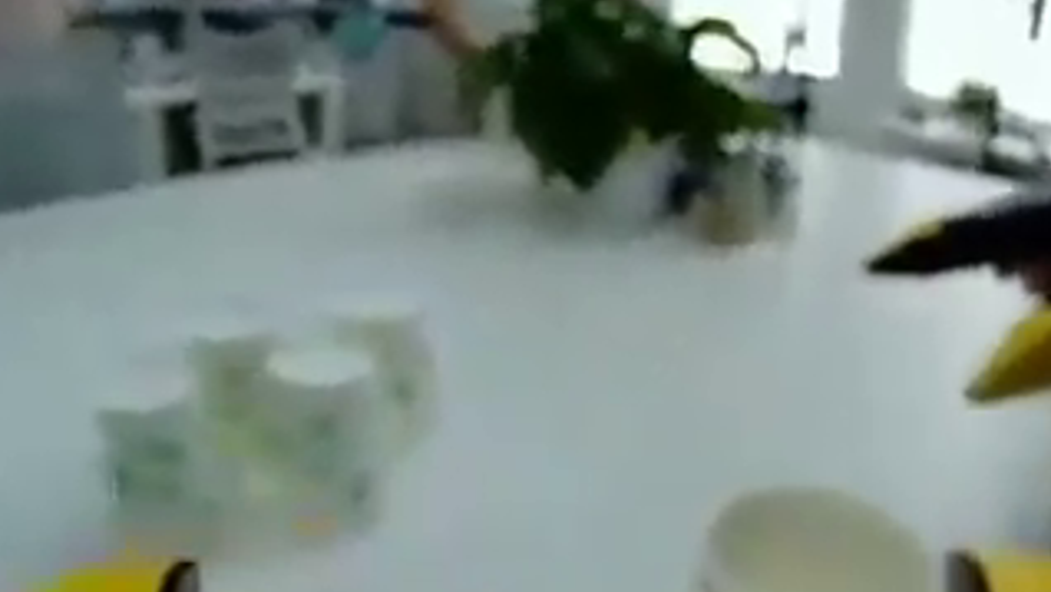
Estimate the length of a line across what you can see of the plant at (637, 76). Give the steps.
Physical span ≈ 27.2 cm
Edges: (540, 165), (699, 21)
Span in the image = √((699 − 540)² + (165 − 21)²) = 215 px
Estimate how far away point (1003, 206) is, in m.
0.309
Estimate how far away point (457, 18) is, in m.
1.629
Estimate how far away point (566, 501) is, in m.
0.359
